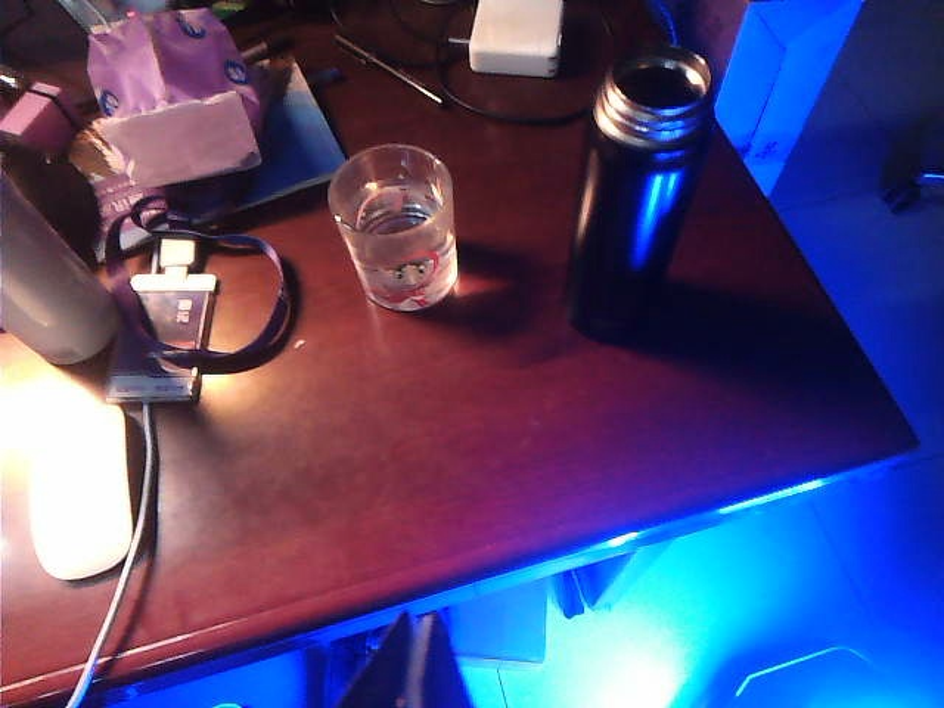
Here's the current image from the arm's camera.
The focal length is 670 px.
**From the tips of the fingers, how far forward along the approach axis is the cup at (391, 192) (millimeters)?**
about 385 mm

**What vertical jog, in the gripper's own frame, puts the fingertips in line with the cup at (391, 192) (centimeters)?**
4.3 cm down

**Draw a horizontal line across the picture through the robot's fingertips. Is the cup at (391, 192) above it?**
yes

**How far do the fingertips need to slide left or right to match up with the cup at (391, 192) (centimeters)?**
5.7 cm left

